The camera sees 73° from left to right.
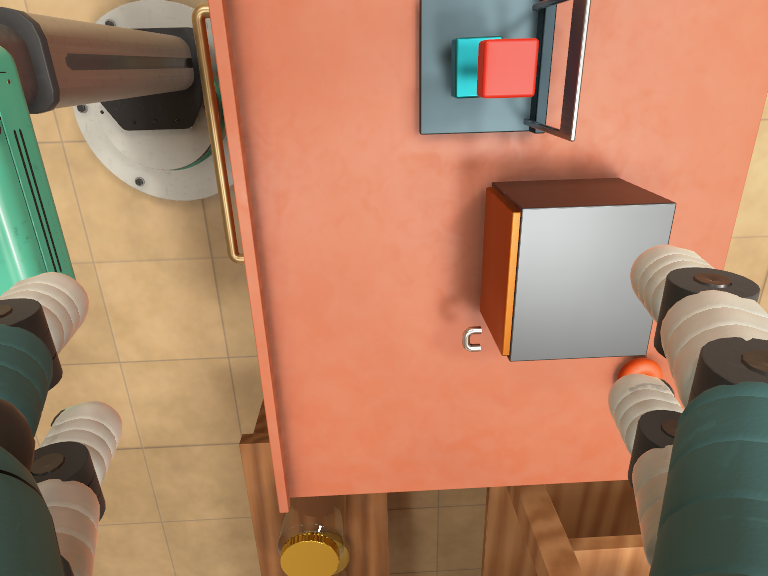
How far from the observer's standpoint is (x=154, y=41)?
3.193 ft

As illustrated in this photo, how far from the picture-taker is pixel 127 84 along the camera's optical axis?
849 mm

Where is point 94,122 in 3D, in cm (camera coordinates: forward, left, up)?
(132.1, 73.5, 42.0)

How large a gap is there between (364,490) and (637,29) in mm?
732

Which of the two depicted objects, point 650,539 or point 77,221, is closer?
point 650,539

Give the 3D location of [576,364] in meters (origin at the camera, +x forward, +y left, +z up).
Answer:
(0.755, -0.279, -0.111)

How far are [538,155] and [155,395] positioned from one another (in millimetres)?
1509

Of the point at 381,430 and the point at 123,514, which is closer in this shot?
the point at 381,430

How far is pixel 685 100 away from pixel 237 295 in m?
1.273

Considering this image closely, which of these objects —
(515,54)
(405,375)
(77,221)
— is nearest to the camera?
(515,54)

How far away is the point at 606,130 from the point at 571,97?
19.1cm

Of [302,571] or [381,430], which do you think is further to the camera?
[302,571]

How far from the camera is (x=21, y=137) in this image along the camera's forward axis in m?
0.456

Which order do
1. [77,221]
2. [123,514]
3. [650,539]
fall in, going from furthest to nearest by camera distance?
[123,514] → [77,221] → [650,539]

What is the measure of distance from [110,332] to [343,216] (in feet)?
4.132

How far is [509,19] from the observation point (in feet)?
1.846

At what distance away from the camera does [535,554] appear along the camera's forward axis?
0.959 m

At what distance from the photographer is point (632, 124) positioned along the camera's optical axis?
624 millimetres

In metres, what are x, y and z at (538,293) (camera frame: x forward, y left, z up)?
(0.563, -0.167, -0.006)

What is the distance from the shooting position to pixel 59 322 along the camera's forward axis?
0.110 metres

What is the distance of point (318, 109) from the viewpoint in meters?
0.602

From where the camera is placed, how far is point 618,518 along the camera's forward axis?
152.9 centimetres

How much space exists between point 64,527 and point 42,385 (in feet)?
0.100
